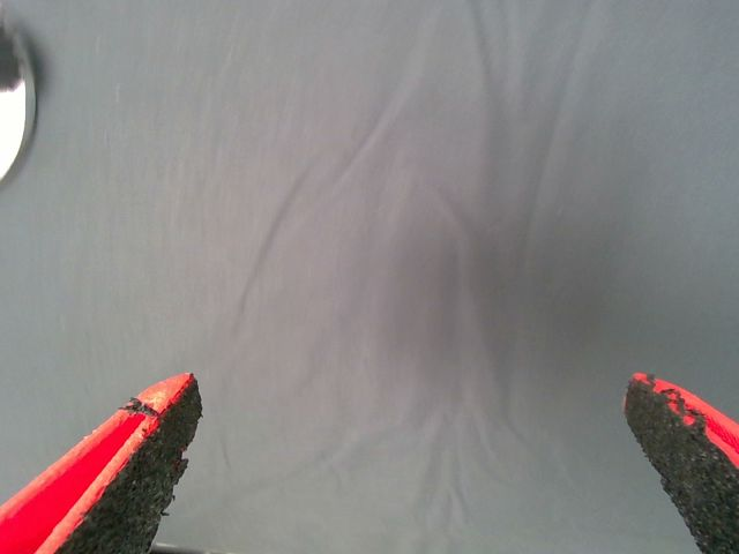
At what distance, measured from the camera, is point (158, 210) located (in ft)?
0.854

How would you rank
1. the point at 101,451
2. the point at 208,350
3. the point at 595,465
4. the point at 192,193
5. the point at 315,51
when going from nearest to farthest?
1. the point at 101,451
2. the point at 315,51
3. the point at 192,193
4. the point at 208,350
5. the point at 595,465

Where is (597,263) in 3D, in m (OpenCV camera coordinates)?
(0.135, -0.004, 0.269)

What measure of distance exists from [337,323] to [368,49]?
0.160m

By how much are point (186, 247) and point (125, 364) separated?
0.308ft

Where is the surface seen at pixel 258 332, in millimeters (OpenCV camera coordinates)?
(-76, 40, 283)

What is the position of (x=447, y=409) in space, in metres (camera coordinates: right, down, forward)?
(0.048, 0.093, 0.299)

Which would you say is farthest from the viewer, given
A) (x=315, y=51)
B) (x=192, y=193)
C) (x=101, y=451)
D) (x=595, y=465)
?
(x=595, y=465)

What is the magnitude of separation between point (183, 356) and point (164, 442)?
22.8 cm

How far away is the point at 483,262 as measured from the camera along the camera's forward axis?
10.57 inches

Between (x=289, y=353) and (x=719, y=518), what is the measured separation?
244mm

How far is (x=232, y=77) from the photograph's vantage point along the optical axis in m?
0.239

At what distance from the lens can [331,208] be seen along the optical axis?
0.260 m

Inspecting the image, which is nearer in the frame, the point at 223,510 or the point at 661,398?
the point at 661,398

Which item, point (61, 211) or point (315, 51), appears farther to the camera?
point (61, 211)

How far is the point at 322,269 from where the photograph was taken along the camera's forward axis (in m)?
0.271

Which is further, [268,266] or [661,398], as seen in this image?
[268,266]

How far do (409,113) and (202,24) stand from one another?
11.9 centimetres

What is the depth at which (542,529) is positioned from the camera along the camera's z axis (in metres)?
0.329

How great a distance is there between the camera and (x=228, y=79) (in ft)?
0.786

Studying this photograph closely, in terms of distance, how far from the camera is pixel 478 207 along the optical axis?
0.259m

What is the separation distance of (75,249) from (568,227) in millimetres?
298

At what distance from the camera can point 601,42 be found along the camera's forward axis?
23.5 centimetres
